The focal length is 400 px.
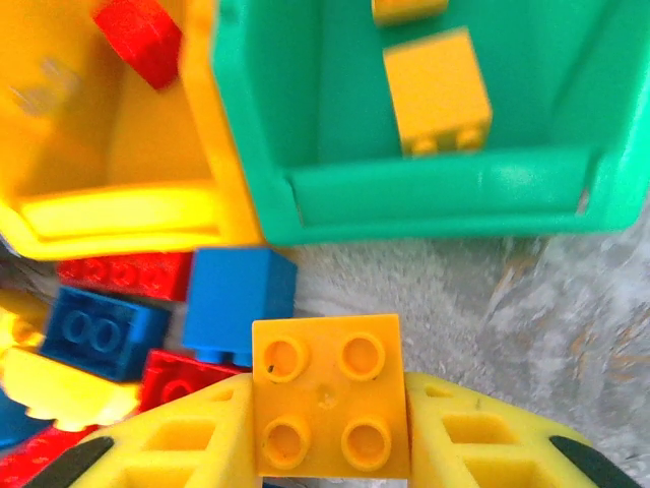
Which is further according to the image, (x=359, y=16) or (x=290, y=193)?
(x=359, y=16)

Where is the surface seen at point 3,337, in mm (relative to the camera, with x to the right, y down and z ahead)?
(-143, 41, 174)

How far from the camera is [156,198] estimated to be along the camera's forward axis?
0.494 ft

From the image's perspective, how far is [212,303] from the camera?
0.148m

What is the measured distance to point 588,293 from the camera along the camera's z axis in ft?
0.471

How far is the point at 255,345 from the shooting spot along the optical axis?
87 millimetres

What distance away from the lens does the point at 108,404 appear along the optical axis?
150 millimetres

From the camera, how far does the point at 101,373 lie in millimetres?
160

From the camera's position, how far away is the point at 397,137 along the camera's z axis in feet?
0.577

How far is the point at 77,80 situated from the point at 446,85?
0.181 metres

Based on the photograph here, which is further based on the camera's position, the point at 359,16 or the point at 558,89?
the point at 359,16

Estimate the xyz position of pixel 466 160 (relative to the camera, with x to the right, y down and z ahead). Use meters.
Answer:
(0.043, -0.026, 0.122)

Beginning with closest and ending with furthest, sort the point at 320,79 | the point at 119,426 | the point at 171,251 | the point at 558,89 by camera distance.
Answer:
1. the point at 119,426
2. the point at 558,89
3. the point at 171,251
4. the point at 320,79

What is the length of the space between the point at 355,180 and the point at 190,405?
8.3cm

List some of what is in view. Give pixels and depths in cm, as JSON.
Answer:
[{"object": "yellow-orange four-stud brick", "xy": [328, 394], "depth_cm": 8.2}, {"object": "green bin", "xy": [437, 193], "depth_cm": 12.7}]

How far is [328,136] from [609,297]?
0.425ft

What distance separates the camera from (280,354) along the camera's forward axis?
8.5 cm

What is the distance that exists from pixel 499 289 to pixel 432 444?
0.105 metres
